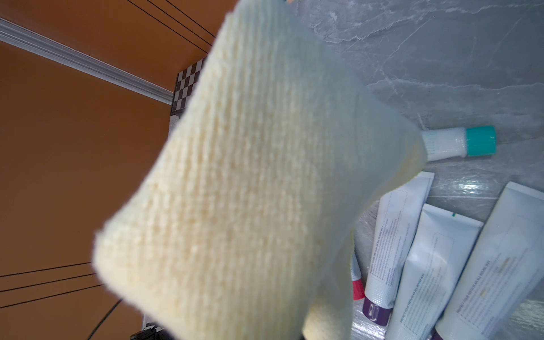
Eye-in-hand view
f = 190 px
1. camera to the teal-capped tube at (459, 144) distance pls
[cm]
about 19.5 cm
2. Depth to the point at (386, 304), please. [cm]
about 22.0 cm
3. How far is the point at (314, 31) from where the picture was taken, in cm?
about 37.5 cm
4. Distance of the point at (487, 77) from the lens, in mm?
about 208 mm
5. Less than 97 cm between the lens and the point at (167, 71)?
yes
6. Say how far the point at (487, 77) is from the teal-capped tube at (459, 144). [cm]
about 8.3 cm
